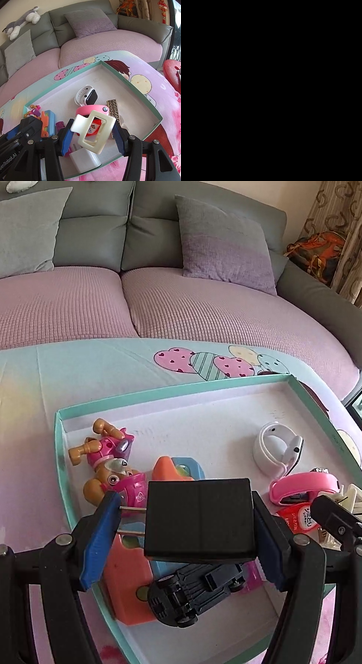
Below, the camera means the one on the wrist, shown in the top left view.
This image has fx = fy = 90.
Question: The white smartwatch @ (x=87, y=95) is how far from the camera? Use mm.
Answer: 171mm.

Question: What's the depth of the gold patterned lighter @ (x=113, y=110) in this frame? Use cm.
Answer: 15.8cm.

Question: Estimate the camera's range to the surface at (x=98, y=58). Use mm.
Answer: 326mm.

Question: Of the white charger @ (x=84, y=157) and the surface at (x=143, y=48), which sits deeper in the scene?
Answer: The surface at (x=143, y=48).

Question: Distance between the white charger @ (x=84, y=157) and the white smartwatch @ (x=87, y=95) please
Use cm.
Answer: 11.6cm.

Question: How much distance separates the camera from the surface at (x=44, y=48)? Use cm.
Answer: 71.3cm.

